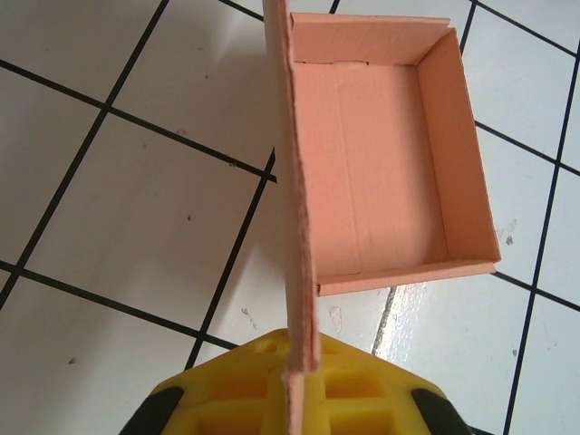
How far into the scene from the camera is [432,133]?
241 millimetres

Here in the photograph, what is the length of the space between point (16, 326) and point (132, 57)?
162 mm

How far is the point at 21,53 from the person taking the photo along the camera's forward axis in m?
0.201

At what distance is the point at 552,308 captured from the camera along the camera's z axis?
247 millimetres

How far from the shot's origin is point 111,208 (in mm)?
198

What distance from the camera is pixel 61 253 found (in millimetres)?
189

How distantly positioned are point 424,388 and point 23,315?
0.650 feet

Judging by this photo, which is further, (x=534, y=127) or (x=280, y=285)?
(x=534, y=127)

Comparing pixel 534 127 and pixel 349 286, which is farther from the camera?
pixel 534 127

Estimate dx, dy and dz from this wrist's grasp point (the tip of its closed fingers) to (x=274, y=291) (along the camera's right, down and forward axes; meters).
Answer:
(-0.010, 0.008, 0.115)

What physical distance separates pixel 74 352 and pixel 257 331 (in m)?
0.095

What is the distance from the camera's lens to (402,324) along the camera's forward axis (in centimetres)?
22.2

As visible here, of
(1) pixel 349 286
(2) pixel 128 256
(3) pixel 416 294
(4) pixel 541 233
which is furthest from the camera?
(4) pixel 541 233

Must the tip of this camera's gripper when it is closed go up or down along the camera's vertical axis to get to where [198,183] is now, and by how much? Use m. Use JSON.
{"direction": "up", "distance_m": 0.055}

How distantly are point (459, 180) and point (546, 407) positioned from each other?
0.160m

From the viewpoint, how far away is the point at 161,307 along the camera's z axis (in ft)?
0.639

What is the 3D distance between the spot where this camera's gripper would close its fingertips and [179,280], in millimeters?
122

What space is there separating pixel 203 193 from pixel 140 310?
0.073 meters

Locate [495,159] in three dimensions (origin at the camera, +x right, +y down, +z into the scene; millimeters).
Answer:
(150, -44, 257)

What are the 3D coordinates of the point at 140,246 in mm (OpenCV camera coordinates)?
(-82, 15, 198)

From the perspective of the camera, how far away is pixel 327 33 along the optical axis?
0.208 m

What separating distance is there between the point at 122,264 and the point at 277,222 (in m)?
0.089

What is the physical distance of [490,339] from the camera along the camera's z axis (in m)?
0.233

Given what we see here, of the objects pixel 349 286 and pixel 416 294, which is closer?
pixel 349 286

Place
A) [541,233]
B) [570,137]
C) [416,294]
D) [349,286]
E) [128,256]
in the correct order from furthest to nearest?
[570,137] > [541,233] > [416,294] > [128,256] > [349,286]

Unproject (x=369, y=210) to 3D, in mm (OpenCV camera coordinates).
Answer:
(51, -6, 228)

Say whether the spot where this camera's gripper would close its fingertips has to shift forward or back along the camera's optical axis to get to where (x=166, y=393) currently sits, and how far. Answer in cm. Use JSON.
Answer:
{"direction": "back", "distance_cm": 3.1}
